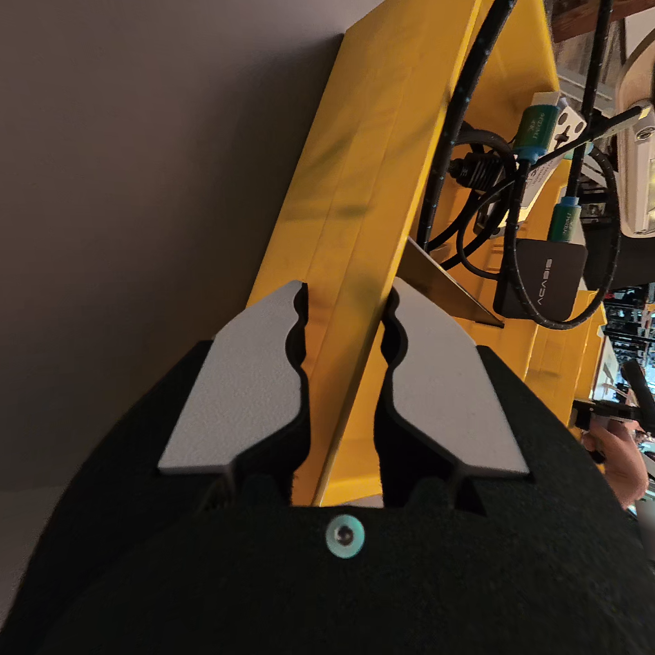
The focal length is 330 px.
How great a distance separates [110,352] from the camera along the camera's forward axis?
152 mm

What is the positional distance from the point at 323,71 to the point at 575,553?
24.2 centimetres

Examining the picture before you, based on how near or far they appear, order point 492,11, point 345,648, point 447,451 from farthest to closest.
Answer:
point 492,11 > point 447,451 > point 345,648

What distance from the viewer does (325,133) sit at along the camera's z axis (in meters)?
0.17

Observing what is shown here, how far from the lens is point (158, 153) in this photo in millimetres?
146

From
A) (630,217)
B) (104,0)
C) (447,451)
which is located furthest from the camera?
(630,217)

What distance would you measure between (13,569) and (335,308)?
166 millimetres

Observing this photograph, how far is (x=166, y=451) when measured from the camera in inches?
2.71

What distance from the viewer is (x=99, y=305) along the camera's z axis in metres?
0.15

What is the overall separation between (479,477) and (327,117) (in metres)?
0.19

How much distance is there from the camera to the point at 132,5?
128mm

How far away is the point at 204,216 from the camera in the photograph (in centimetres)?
16.5

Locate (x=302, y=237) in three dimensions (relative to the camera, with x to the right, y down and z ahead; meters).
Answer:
(-0.012, -0.046, 0.164)

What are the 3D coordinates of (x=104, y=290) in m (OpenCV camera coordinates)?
(-0.094, -0.017, 0.146)

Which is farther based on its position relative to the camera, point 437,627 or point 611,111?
point 611,111

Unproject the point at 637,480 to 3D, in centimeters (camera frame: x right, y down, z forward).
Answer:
(50.7, 24.7, 52.3)

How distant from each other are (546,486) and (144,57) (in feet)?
0.65

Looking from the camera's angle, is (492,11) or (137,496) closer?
(137,496)

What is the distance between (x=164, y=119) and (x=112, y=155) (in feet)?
0.09

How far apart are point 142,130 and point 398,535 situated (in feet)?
0.56

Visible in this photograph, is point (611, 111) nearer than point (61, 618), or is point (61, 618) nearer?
point (61, 618)

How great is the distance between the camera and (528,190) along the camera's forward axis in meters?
0.23

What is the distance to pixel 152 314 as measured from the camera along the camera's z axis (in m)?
0.16
